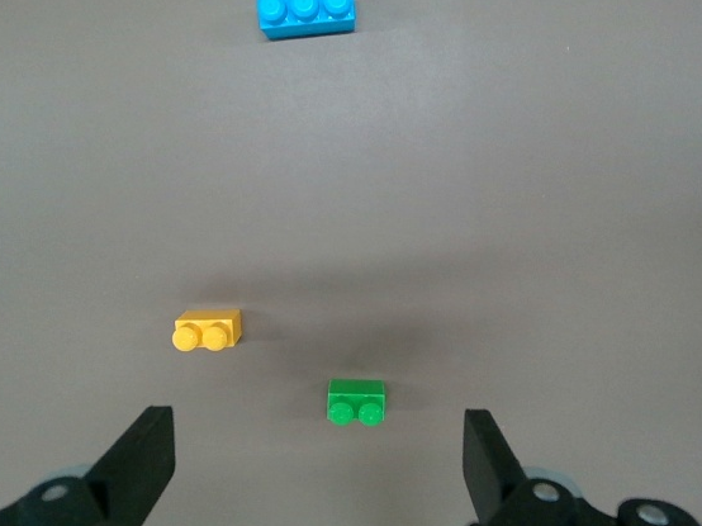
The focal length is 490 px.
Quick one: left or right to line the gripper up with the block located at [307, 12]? left
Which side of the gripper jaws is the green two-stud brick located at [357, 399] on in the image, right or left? right
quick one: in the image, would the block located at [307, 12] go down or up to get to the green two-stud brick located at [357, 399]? down
